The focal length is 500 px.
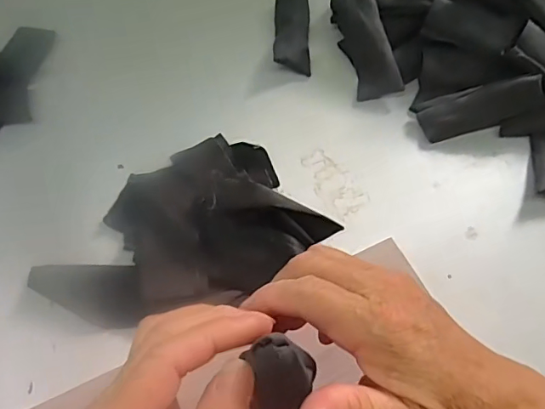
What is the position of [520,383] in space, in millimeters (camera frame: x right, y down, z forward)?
(111, 80, 221)

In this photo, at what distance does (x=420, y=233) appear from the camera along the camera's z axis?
0.43m

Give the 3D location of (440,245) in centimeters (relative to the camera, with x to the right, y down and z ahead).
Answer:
(14.5, 3.5, 43.2)

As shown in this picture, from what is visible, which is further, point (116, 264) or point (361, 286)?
point (116, 264)

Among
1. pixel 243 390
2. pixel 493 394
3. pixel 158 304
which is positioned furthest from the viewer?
pixel 158 304

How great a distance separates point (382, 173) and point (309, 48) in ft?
0.53

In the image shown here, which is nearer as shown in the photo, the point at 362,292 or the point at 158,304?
the point at 362,292

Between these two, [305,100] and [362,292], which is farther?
[305,100]

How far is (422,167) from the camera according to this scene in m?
0.47

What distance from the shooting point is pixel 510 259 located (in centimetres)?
42.7

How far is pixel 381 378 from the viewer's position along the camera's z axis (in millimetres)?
196

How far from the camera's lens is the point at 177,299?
39.5cm

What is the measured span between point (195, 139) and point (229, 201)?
97mm

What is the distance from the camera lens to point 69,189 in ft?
1.48

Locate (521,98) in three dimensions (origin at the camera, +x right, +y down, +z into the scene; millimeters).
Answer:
(226, -96, 460)

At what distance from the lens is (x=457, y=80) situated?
0.49m

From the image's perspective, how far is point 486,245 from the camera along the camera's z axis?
1.418 ft

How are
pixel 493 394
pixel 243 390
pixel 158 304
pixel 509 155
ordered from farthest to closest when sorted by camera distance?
pixel 509 155 → pixel 158 304 → pixel 493 394 → pixel 243 390

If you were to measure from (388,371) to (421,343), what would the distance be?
0.70 inches

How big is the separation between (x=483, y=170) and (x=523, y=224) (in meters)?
0.06

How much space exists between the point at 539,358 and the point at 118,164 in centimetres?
39.4

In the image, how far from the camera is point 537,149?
47.1cm

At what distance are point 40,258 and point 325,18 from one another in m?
0.37
